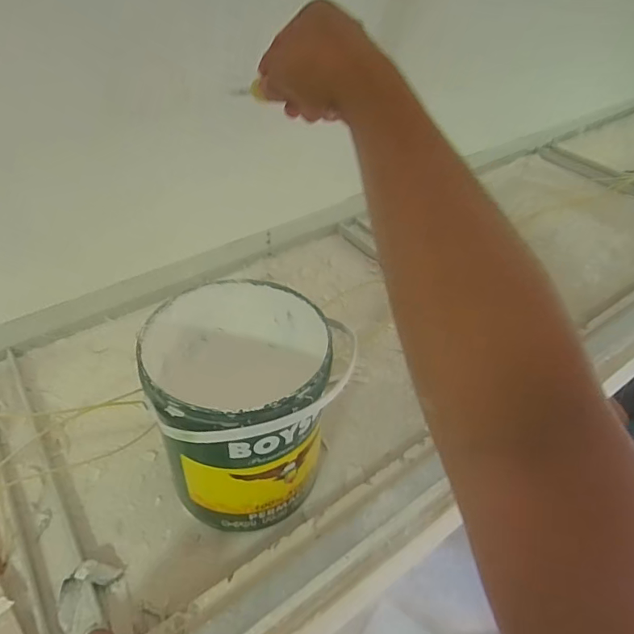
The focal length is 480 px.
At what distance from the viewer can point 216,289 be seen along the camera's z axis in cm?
48.7

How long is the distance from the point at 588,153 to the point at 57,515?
134.7 centimetres

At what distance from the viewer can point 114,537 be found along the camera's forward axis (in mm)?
497

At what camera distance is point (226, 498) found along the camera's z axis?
45.8cm

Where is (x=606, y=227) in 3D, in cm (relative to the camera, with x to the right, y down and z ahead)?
(61.4, -18.9, 102.2)

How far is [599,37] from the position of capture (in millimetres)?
1122

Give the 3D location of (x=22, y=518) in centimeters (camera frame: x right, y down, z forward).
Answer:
(-31.0, 21.2, 50.7)

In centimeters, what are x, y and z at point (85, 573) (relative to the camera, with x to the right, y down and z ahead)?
(-21.9, 24.2, 45.4)

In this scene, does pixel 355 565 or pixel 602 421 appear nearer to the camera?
pixel 602 421

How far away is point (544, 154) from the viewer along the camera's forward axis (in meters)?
1.23

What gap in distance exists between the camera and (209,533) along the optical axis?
504mm

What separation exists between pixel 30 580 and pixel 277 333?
333 mm

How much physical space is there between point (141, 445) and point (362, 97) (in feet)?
1.51

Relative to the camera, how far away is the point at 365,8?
32.26 inches

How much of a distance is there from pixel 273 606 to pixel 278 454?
0.399ft

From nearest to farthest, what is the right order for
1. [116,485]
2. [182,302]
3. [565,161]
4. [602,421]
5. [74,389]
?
1. [602,421]
2. [182,302]
3. [116,485]
4. [74,389]
5. [565,161]

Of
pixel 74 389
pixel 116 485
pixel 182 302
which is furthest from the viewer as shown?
pixel 74 389

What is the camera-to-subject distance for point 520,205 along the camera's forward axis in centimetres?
105.7

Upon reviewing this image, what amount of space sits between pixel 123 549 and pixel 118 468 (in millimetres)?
94

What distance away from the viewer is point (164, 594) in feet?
1.51

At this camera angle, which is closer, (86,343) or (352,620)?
(86,343)

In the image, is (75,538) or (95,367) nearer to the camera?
(75,538)
